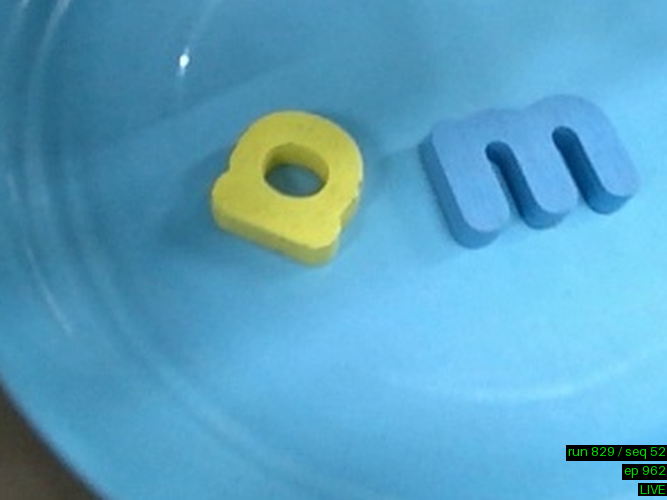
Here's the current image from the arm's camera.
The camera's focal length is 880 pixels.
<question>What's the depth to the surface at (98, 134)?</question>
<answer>Around 15.9 centimetres.</answer>
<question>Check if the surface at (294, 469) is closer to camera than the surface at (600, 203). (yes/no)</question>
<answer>Yes.</answer>
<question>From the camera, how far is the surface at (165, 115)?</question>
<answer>Around 16.3 centimetres.</answer>
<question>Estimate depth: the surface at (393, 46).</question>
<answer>Around 17.6 centimetres.</answer>
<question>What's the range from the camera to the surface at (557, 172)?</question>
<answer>Around 16.2 centimetres.</answer>
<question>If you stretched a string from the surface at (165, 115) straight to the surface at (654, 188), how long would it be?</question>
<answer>Around 9.5 centimetres.</answer>
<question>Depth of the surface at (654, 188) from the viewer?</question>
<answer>Around 16.7 centimetres.</answer>
